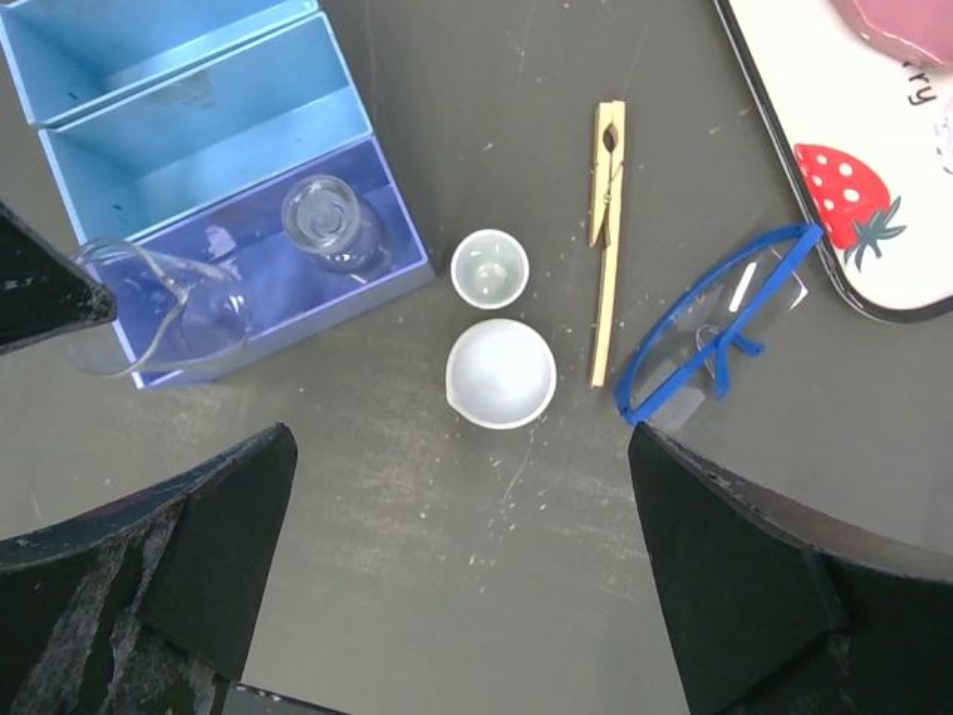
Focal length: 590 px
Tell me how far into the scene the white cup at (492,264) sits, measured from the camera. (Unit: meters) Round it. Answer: 0.35 m
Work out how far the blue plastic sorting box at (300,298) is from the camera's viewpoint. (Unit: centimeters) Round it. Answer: 37 cm
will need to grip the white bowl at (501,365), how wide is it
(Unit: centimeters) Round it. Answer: 6 cm
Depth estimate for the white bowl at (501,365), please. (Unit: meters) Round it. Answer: 0.36 m
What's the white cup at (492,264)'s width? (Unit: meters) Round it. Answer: 0.05 m
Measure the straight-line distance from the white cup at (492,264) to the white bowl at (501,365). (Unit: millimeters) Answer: 62 mm
